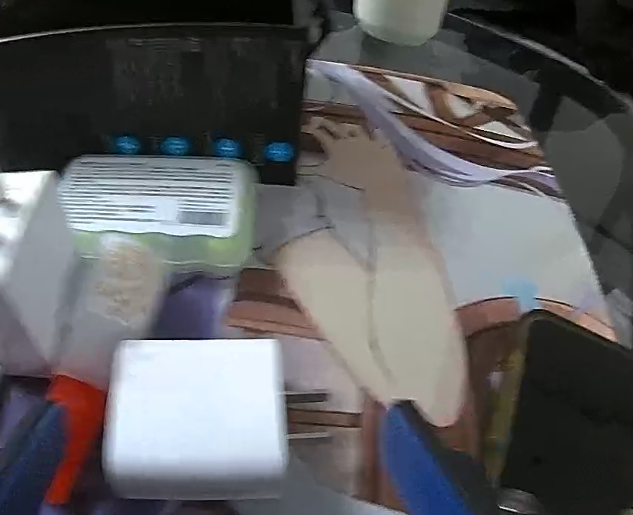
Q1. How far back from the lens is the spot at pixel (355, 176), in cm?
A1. 21.1 cm

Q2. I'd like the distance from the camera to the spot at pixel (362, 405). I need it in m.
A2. 0.139 m

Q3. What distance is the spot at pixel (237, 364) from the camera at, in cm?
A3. 11.4 cm

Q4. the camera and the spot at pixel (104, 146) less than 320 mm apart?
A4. yes

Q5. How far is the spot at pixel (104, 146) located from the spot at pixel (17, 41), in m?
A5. 0.059 m

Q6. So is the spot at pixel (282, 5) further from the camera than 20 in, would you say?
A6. no

